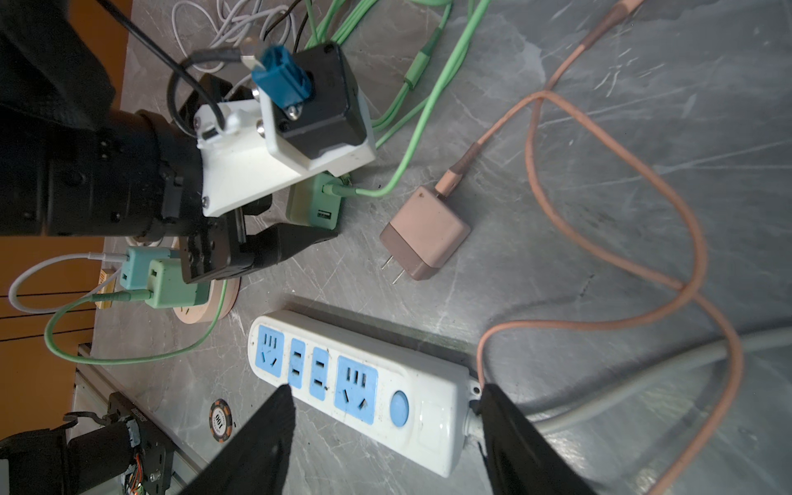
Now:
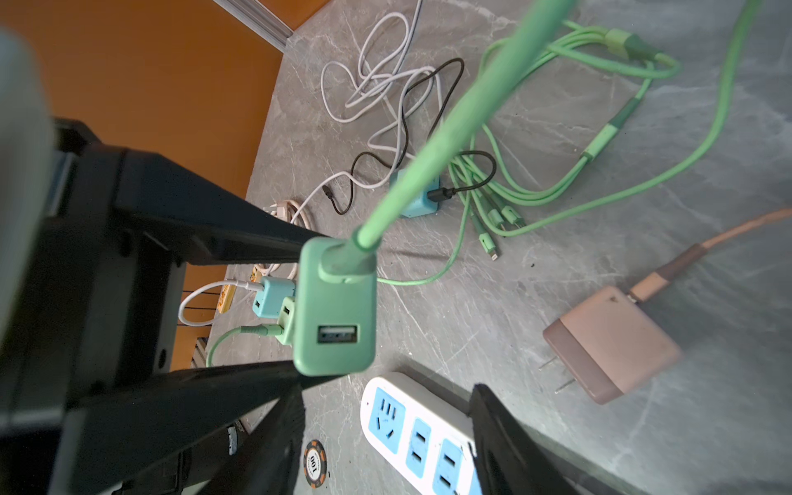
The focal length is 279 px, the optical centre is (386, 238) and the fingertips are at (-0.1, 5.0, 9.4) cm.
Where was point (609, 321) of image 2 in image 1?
[418, 214]
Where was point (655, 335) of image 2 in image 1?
[446, 216]
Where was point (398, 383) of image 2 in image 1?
[277, 315]
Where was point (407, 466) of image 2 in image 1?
[289, 383]
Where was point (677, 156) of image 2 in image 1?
[467, 77]
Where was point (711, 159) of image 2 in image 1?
[487, 76]
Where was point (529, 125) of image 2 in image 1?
[370, 60]
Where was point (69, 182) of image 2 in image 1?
out of view
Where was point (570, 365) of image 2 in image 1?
[395, 256]
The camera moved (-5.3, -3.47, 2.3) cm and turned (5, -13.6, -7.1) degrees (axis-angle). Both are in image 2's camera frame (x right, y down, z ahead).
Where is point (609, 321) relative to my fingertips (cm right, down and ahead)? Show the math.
Same point in image 1: (418, 214)
Lens distortion: small
Corrected for the turn = (418, 214) rotated by (-5, 13.6, 7.1) degrees = (489, 246)
Disparity in x = 489 - 609 = -120 px
Pixels from centre = 489 - 386 = 103 px
Depth = (focal length × move right - pixels from centre × move ahead) / disparity = (279 × (-5.3) - 103 × 2.3) / (-120) = (-1478.7 - 236.9) / (-120) = -1715.6 / (-120) = 14.3 cm
Right of the camera ≈ 11.5 cm
Down from the camera ≈ 4.0 cm
Offset = (right, down, depth) - fingertips = (11.5, 4.0, 14.3) - (-0.1, 5.0, 9.4) = (11.6, -1.0, 4.9) cm
If I closed now, would that point be between the fingertips? no
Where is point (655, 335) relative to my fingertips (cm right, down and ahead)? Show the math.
Same point in image 1: (446, 216)
Lens distortion: small
Corrected for the turn = (446, 216) rotated by (-5, 13.6, 7.1) degrees = (521, 252)
Disparity in x = 521 - 655 = -134 px
Pixels from centre = 521 - 386 = 135 px
Depth = (focal length × move right - pixels from centre × move ahead) / disparity = (279 × (-5.3) - 135 × 2.3) / (-134) = (-1478.7 - 310.5) / (-134) = -1789.2 / (-134) = 13.4 cm
Right of the camera ≈ 13.0 cm
Down from the camera ≈ 4.4 cm
Offset = (right, down, depth) - fingertips = (13.0, 4.4, 13.4) - (-0.1, 5.0, 9.4) = (13.1, -0.6, 4.0) cm
If I closed now, would that point be between the fingertips? no
